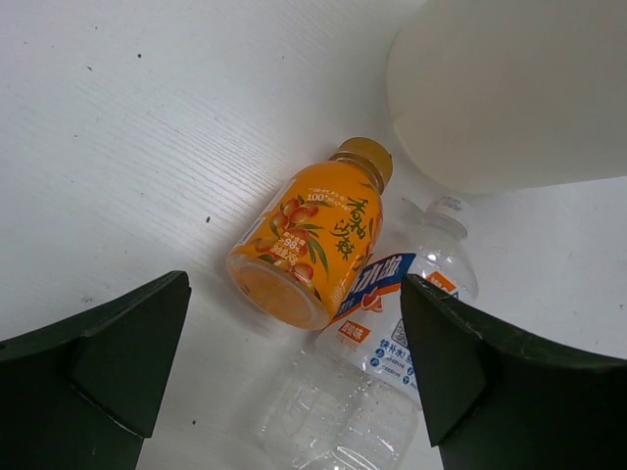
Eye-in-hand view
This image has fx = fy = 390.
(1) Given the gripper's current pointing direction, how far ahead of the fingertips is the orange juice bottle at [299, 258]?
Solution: ~2.3 centimetres.
